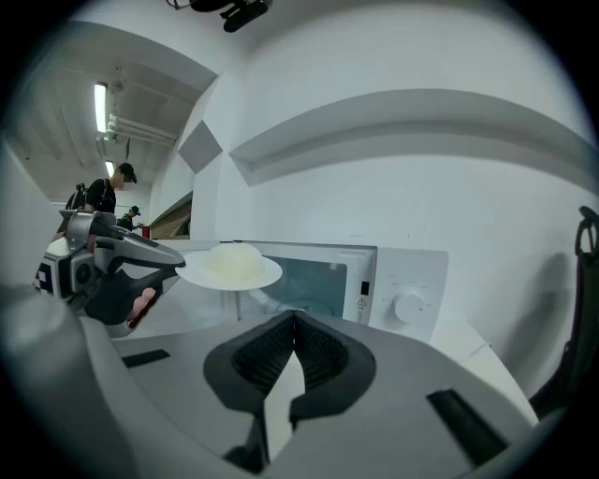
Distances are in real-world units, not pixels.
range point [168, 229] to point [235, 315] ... 256.9 centimetres
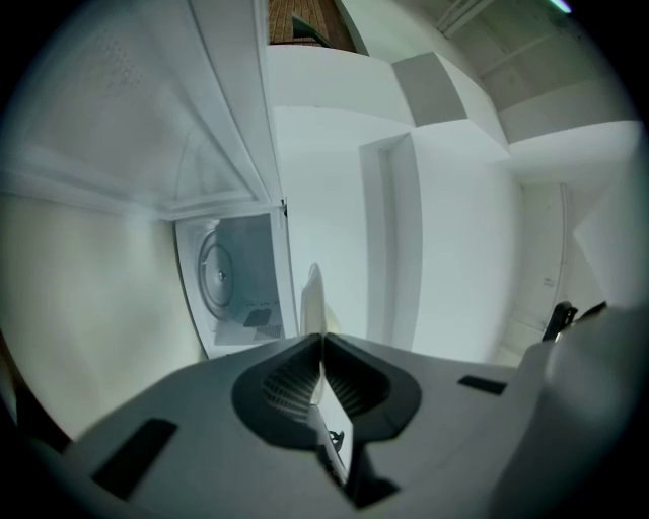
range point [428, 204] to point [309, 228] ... 45.2 centimetres
